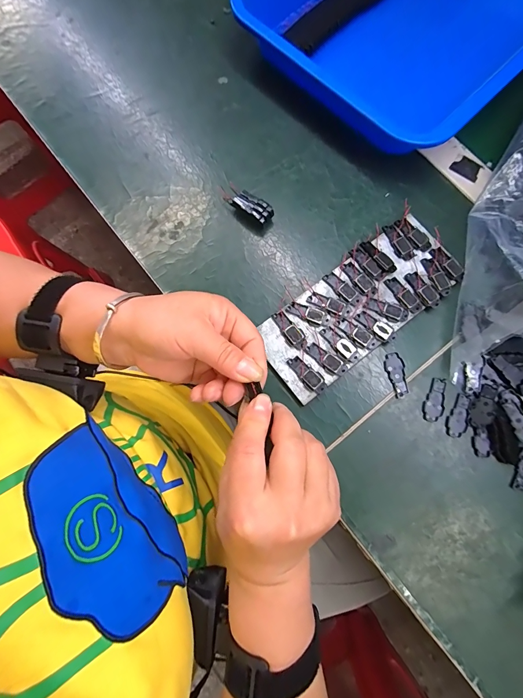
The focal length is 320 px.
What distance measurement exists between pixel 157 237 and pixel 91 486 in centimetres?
22.2

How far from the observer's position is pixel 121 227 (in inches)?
12.21

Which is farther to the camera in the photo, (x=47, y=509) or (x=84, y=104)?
(x=84, y=104)

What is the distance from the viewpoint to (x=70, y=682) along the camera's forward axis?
163mm

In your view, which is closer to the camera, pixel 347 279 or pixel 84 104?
pixel 347 279

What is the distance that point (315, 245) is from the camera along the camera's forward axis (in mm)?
312

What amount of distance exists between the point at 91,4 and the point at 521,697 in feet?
2.600

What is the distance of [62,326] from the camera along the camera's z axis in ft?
0.789

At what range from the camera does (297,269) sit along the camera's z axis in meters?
0.306

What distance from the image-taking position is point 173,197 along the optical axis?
324mm

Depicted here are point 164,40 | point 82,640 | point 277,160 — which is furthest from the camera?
point 164,40

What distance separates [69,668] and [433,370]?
0.316m

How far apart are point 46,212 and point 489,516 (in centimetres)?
146.3

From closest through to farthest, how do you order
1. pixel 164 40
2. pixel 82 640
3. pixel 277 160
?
pixel 82 640 → pixel 277 160 → pixel 164 40

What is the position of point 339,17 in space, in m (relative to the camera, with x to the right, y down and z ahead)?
(0.085, -0.363, 0.354)

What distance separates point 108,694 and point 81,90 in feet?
1.666

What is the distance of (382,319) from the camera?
0.289 metres

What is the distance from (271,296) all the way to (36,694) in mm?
284

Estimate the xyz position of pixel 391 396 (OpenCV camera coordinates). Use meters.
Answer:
(0.114, 0.042, 0.283)

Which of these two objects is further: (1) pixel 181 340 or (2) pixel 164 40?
(2) pixel 164 40

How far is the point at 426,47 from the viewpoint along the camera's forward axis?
0.375 m

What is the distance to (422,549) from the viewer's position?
260mm

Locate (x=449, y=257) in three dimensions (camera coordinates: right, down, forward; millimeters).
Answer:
(175, -85, 301)
